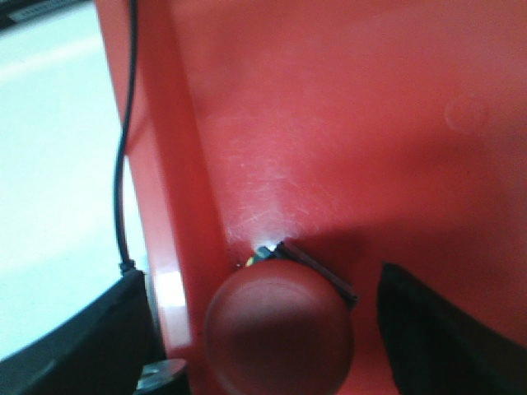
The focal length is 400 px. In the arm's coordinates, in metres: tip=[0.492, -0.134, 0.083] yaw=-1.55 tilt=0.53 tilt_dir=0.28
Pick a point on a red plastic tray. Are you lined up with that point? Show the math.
Red plastic tray: at (356, 129)
Where the gripper would land: (271, 299)
Offset right in the image ≈ 0.031 m
Offset up in the image ≈ 0.065 m
Image right, in the arm's axes = (cos(yaw), sin(yaw)) = (cos(-1.55), sin(-1.55)) = (0.021, -1.000)
Image up, in the arm's axes = (-sin(yaw), cos(yaw)) = (1.000, 0.021)
Move = offset right * image right + offset up * image up = 0.031 * (0.021, -1.000) + 0.065 * (1.000, 0.021) = (0.066, -0.030) m
Target = tip + move = (0.492, -0.134) + (0.066, -0.030) = (0.558, -0.164) m
Distance to move = sqrt(0.066^2 + (-0.030)^2) = 0.072 m
Lined up (within 0.02 m)? 0.072 >= 0.02, so no
